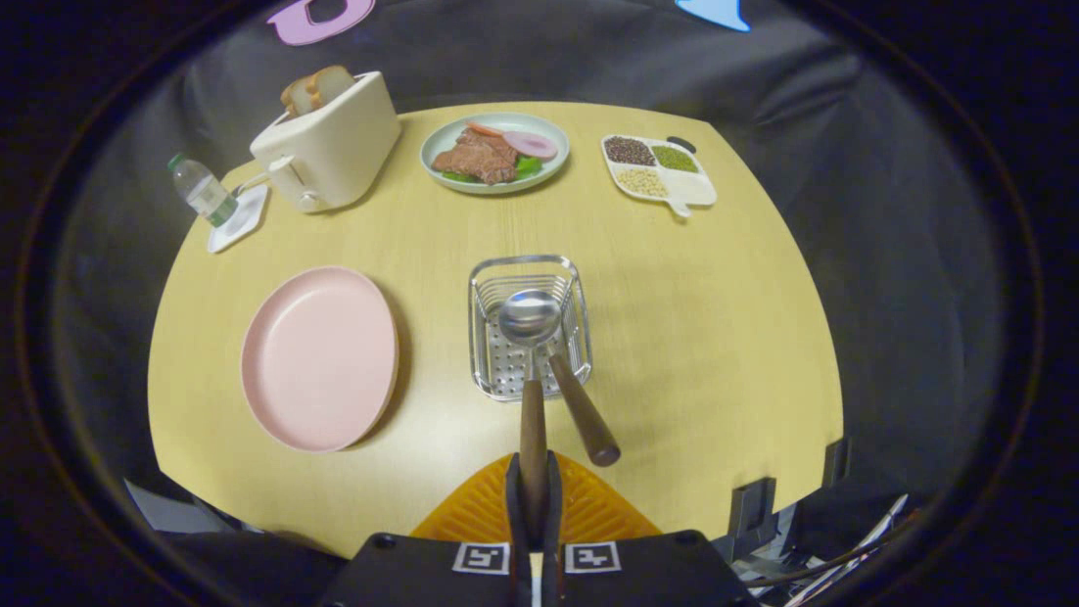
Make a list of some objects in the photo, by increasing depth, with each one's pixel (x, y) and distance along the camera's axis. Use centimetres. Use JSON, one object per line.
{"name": "white toaster", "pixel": [326, 158], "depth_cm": 25.7}
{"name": "pink plate", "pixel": [319, 362], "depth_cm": 28.2}
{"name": "cooked meat", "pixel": [489, 159], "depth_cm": 33.4}
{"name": "white divided tray", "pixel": [683, 190], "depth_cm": 37.3}

